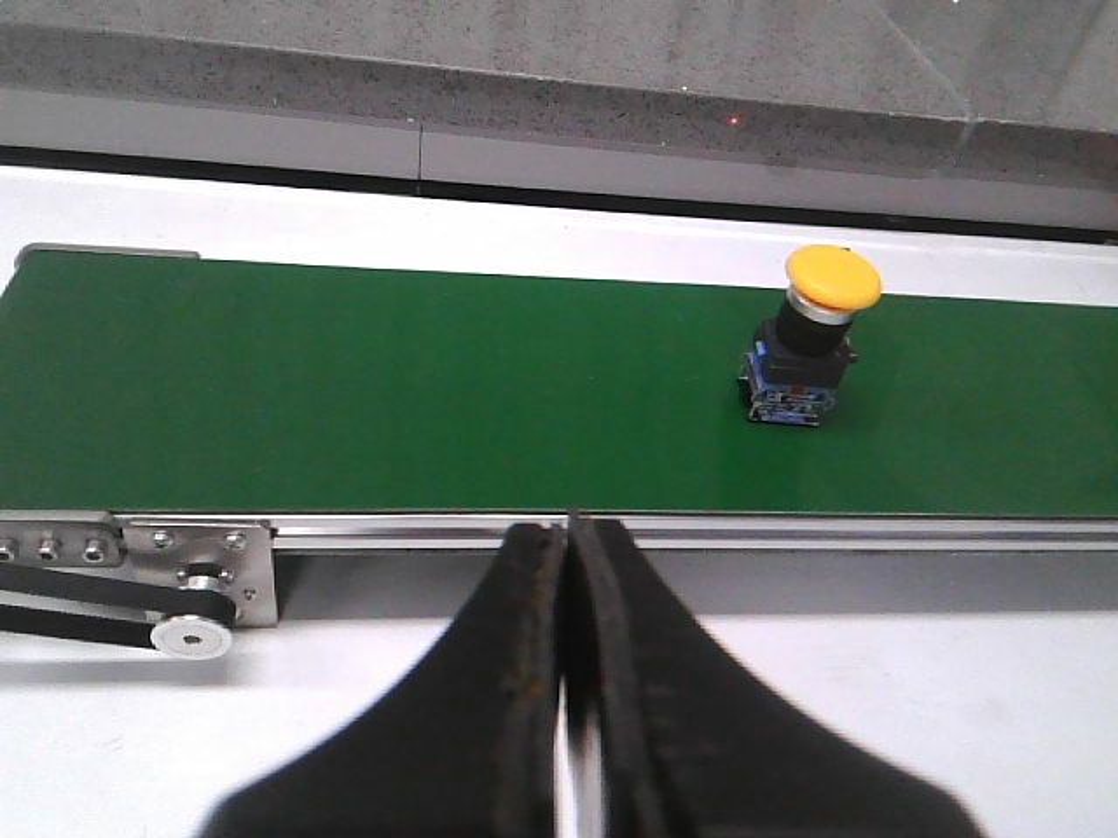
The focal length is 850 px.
Q1. How wide is the yellow button at x=841, y=280, so I know how far to open the claw, in cm?
A1. 3.5 centimeters

